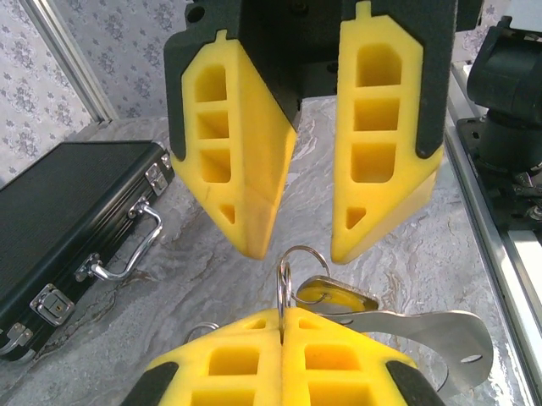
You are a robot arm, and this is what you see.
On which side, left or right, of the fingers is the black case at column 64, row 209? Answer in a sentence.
Aligning the TCP with the black case at column 64, row 209 requires a shift to the left.
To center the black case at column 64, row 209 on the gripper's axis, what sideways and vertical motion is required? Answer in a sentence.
The sideways and vertical offset from the gripper's axis to the black case at column 64, row 209 is 25.0 cm to the left and 10.0 cm down.
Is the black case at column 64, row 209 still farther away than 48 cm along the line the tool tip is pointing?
no
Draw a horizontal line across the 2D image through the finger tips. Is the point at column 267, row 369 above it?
No.
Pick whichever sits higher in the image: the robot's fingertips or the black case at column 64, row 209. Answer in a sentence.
In the image, the black case at column 64, row 209 appears higher than the robot's fingertips.
